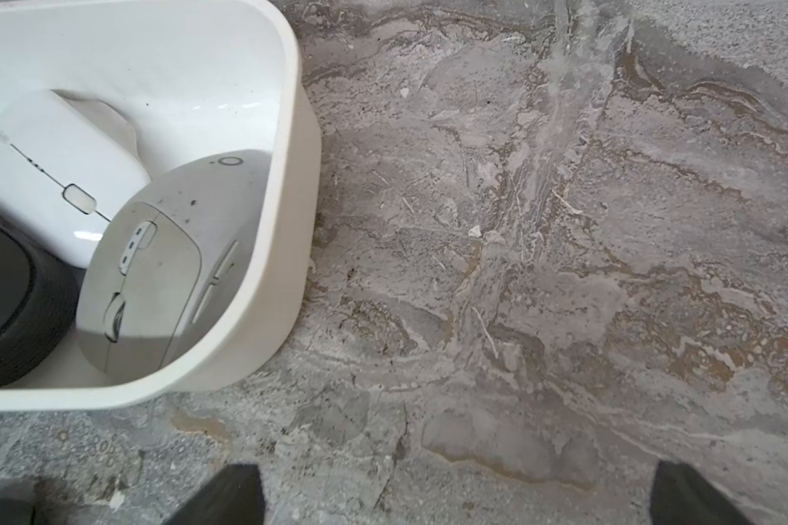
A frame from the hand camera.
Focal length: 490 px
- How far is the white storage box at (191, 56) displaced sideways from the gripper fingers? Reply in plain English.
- I'd say 0.143 m left.
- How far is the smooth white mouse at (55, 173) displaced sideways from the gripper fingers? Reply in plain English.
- I'd say 0.201 m left.
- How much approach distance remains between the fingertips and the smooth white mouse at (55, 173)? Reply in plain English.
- Looks like 0.157 m.
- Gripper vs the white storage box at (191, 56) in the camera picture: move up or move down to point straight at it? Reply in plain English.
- Move up in the image.
